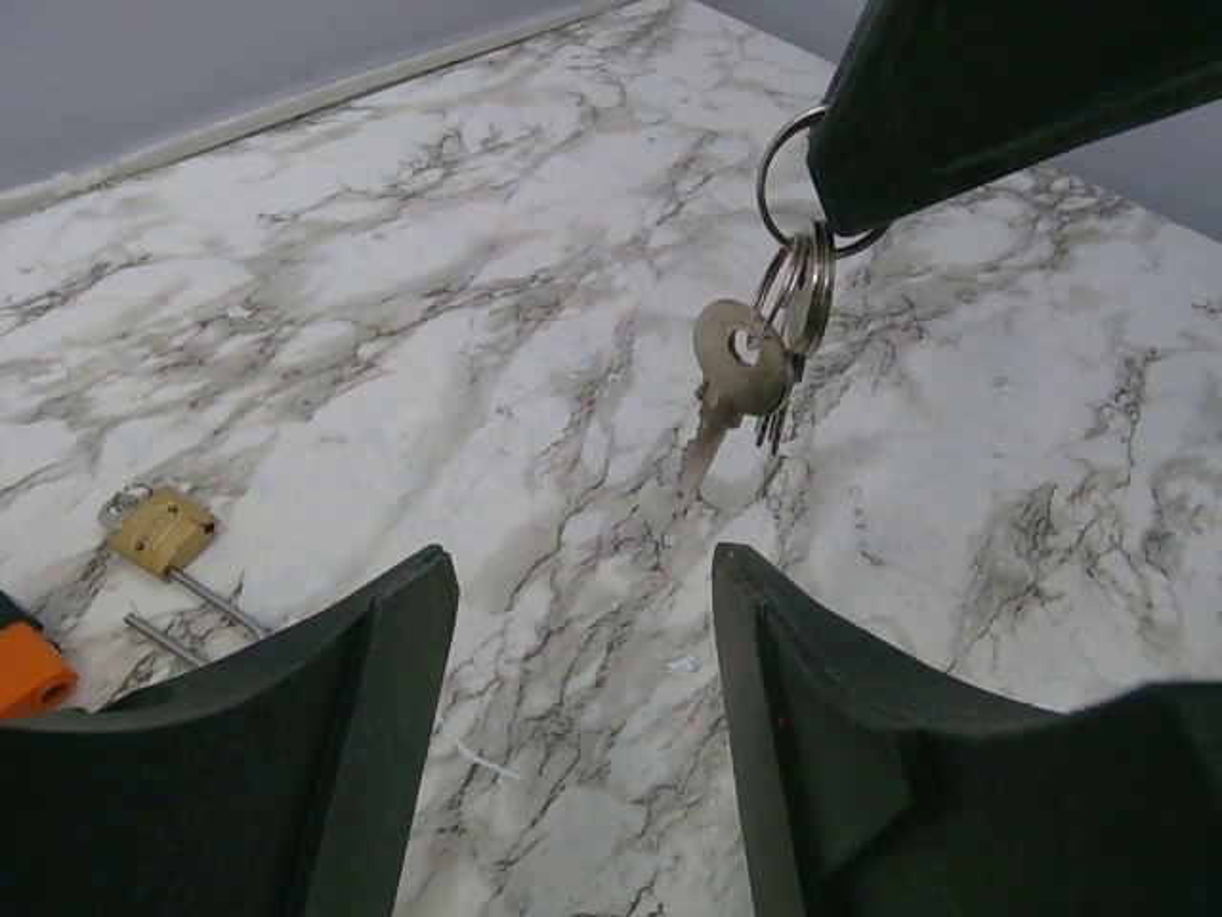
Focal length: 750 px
Q1. what is distance between the small rectangular brass padlock located at (x=167, y=530) and the key located at (x=739, y=352)
Measure in millimetres.
A1. 256 millimetres

Q2. the depth at the small rectangular brass padlock located at (x=167, y=530)? Measure in millimetres.
A2. 284 millimetres

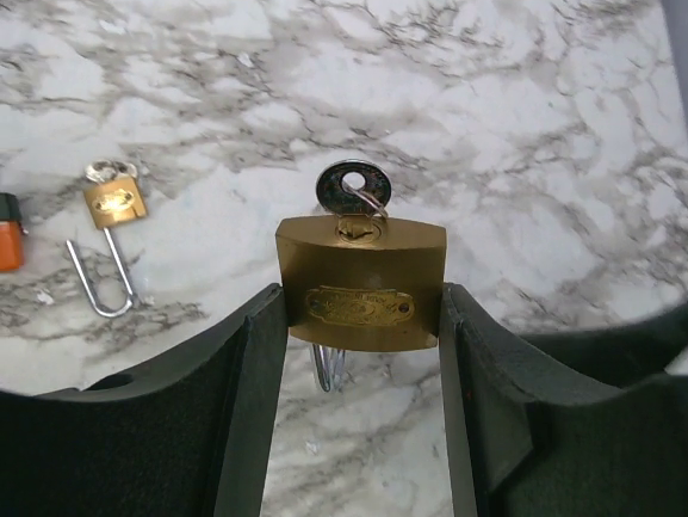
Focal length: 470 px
Q3. what is distance between the small rectangular brass padlock located at (x=361, y=272) and the orange-bodied padlock located at (x=12, y=248)
Measure in millimetres.
A3. 236 millimetres

Q4. the depth at the orange-bodied padlock located at (x=12, y=248)? Measure in millimetres.
A4. 255 millimetres

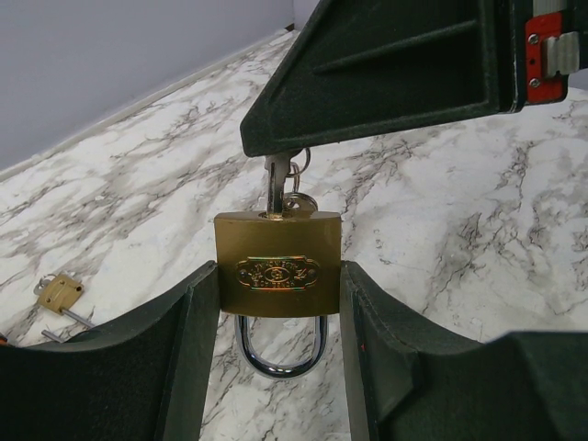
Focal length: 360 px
Q5. the depth at the small rectangular brass padlock located at (x=278, y=262)? Measure in millimetres.
A5. 132 millimetres

